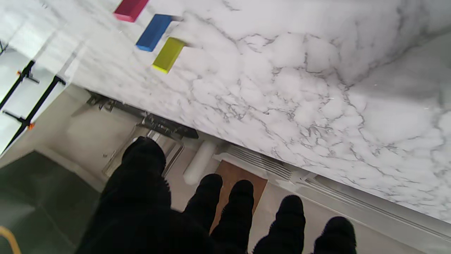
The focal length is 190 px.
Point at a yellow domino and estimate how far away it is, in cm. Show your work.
Pixel: (165, 60)
Opposite edges: (161, 50), (175, 59)
Size in the image = sqrt((175 - 161)^2 + (59 - 50)^2) = 17 px
Actual size: about 2.1 cm
Depth = focal length * actual size / size in the image = 190 * 2.1 / 17 = 23.5 cm
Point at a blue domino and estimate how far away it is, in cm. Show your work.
Pixel: (150, 36)
Opposite edges: (142, 50), (165, 14)
Size in the image = sqrt((165 - 142)^2 + (50 - 14)^2) = 43 px
Actual size: about 4.6 cm
Depth = focal length * actual size / size in the image = 190 * 4.6 / 43 = 20.3 cm
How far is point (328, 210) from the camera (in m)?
0.526
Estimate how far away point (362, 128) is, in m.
0.240
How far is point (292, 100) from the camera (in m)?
0.249
